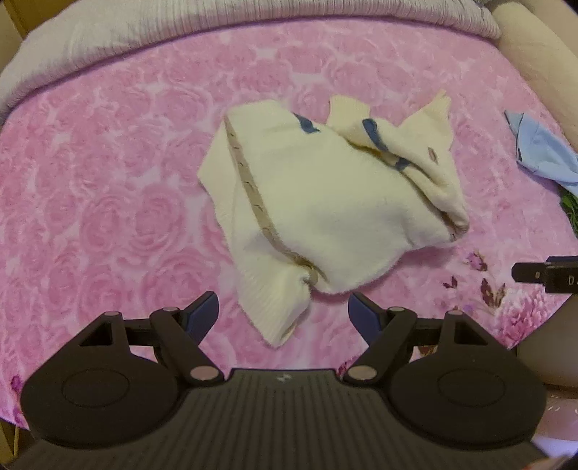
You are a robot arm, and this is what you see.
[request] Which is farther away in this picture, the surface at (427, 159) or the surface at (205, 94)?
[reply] surface at (205, 94)
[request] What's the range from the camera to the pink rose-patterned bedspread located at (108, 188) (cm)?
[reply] 40.9
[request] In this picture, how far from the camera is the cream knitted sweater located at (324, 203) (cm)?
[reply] 30.2
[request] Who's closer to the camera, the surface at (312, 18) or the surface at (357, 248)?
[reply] surface at (357, 248)
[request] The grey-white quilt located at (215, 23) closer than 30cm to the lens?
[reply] no
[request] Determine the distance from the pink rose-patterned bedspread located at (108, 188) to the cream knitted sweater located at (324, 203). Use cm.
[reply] 38.4
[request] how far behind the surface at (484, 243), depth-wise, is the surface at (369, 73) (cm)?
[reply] 13.5
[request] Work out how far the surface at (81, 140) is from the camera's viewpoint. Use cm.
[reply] 44.6
